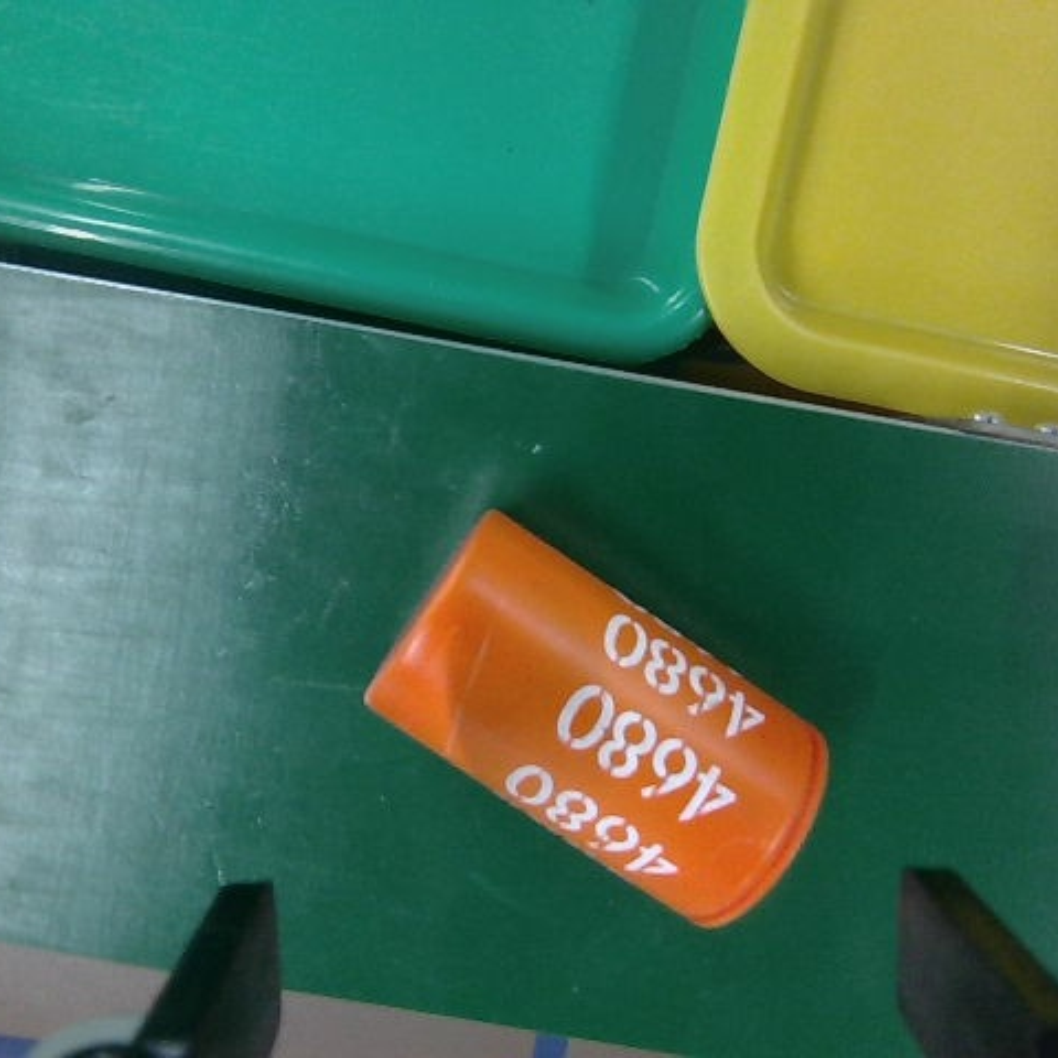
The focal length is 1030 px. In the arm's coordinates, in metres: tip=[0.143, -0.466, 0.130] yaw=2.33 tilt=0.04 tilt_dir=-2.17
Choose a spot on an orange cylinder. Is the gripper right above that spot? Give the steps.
Orange cylinder: at (536, 677)
Going straight down, the gripper lands at: (569, 823)
Offset right in the image ≈ -0.006 m
Offset up in the image ≈ 0.027 m
Image right, in the arm's axes = (cos(yaw), sin(yaw)) = (cos(2.33), sin(2.33)) = (-0.688, 0.725)
Image up, in the arm's axes = (-sin(yaw), cos(yaw)) = (-0.725, -0.688)
Move = offset right × image right + offset up × image up = -0.006 × (-0.688, 0.725) + 0.027 × (-0.725, -0.688) = (-0.015, -0.023) m
New position = tip + move = (0.143, -0.466) + (-0.015, -0.023) = (0.128, -0.489) m
Length of the move = √((-0.015)² + (-0.023)²) = 0.027 m
Lined up (within 0.02 m)? 0.027 ≥ 0.02, so no
